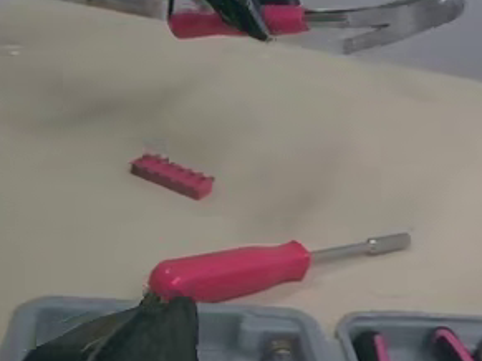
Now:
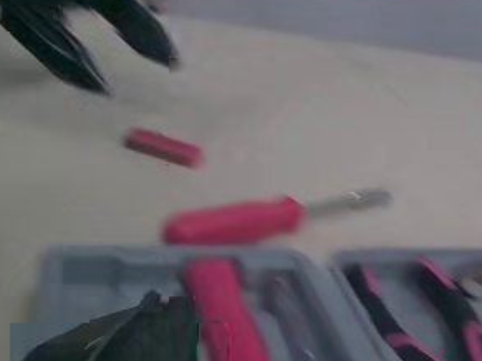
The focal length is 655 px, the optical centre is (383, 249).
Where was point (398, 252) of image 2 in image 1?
[415, 318]
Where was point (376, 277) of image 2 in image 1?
[388, 347]
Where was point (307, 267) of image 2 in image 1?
[311, 332]
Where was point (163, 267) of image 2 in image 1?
hidden
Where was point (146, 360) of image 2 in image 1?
on the gripper
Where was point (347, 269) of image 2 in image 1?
[355, 336]
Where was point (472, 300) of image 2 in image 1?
out of view
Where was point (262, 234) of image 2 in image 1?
[266, 285]
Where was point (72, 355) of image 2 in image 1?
on the gripper
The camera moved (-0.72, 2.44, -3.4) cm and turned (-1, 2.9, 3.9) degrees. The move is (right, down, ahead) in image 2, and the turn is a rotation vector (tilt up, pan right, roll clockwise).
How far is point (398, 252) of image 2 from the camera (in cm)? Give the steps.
In image 1: (415, 318)
Lens distortion: small
With the camera's turn undone = (415, 318) rotated by (1, -2.9, -3.9) degrees = (386, 305)
Shift in y = 305 - 252 = 53 px
Pixels from centre = 305 - 249 = 56 px
Depth = (focal length × move down - pixels from centre × move ahead) / shift = (655 × 2.44 - 56 × (-3.4)) / 53 = (1598.2 - (-190.4)) / 53 = 1788.6 / 53 = 33.7 cm
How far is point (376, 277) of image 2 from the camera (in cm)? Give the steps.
In image 1: (388, 347)
Lens distortion: small
With the camera's turn undone = (388, 347) rotated by (1, -2.9, -3.9) degrees = (361, 336)
Shift in y = 336 - 277 = 59 px
Pixels from centre = 336 - 249 = 87 px
Depth = (focal length × move down - pixels from centre × move ahead) / shift = (655 × 2.44 - 87 × (-3.4)) / 59 = (1598.2 - (-295.8)) / 59 = 1894 / 59 = 32.1 cm
